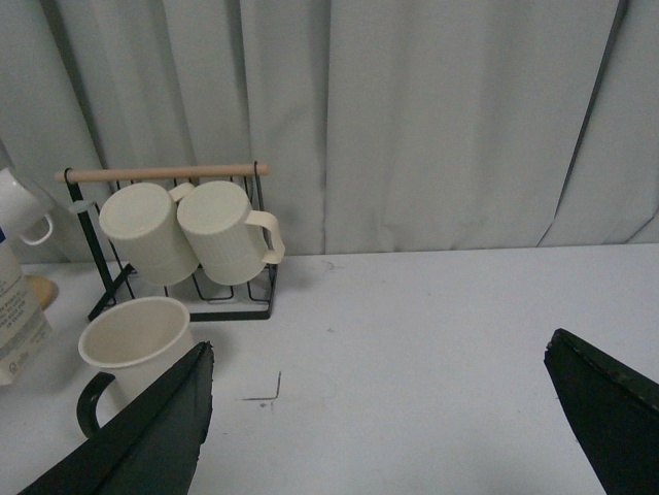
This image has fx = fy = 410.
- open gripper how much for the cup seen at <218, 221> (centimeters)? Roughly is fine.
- 9 centimetres
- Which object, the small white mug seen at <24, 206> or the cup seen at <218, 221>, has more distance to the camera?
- the small white mug
